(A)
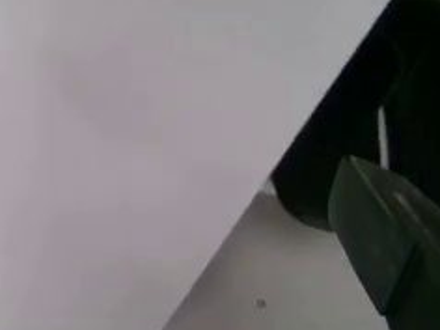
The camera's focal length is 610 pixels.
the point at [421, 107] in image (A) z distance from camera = 45.7 centimeters
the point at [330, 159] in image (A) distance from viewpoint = 42.6 centimeters
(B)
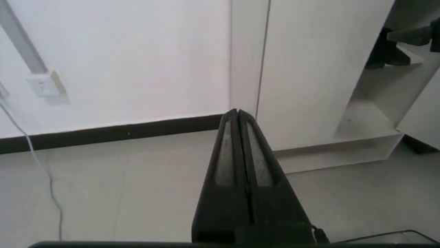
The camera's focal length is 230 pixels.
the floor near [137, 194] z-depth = 67.7 centimeters
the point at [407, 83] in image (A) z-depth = 46.1 centimeters
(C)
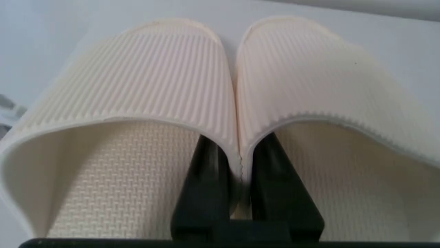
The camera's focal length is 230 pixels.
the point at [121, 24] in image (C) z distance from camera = 23.4 centimeters
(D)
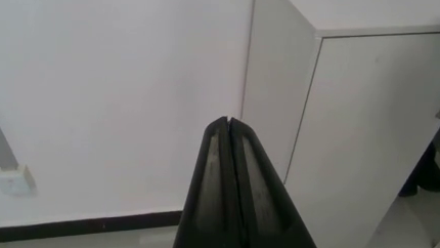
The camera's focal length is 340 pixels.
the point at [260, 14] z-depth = 58.9 centimeters
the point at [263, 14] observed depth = 57.7 centimeters
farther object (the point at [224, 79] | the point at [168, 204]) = The point at [168, 204]
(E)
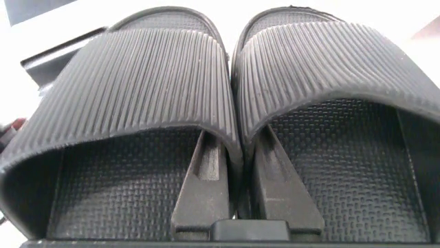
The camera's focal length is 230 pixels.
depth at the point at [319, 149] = 12.8 centimeters
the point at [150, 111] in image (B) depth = 75.9 centimeters
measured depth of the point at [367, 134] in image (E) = 12.3 centimeters
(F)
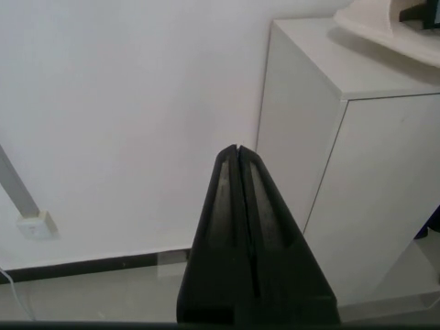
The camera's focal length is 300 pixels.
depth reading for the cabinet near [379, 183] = 43.3 centimeters
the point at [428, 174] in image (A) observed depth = 43.6 centimeters
